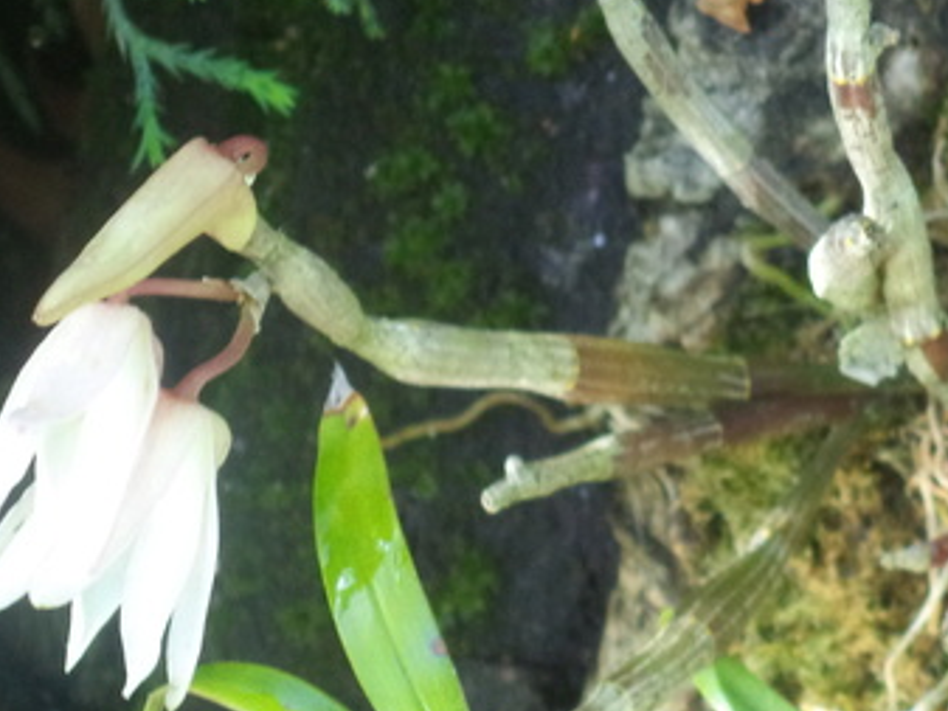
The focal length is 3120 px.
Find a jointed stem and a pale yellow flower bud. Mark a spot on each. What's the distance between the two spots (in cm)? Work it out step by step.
Jointed stem: at (488, 349), depth ~ 35.0 cm
Pale yellow flower bud: at (164, 223), depth ~ 30.4 cm
Offset across the image ~ 3.0 cm
Depth offset = 35.0 - 30.4 = 4.6 cm
Total distance = sqrt(offset across the image**2 + depth offset**2) = sqrt(3.0**2 + 4.6**2) = 5.5 cm
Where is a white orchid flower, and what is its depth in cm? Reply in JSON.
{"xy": [97, 496], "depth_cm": 31.6}
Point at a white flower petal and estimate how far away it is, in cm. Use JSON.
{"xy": [170, 532], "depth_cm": 32.4}
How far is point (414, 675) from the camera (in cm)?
34.5
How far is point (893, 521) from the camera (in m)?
0.405
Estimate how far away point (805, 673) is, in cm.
41.0
